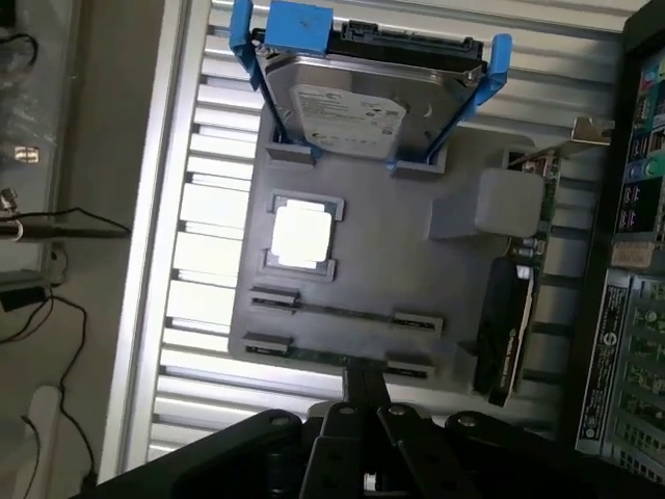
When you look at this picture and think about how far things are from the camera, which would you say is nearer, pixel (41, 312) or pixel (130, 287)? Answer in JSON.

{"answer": "pixel (130, 287)"}

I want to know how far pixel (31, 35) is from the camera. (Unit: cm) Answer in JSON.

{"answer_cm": 103.9}

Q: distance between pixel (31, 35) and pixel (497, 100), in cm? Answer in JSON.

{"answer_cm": 123.1}

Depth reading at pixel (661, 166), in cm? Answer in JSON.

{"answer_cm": 27.0}

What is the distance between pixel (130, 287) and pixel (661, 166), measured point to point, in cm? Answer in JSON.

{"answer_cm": 39.7}

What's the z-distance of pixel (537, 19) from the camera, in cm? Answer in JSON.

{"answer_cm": 32.2}

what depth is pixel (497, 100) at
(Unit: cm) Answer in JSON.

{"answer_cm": 32.4}

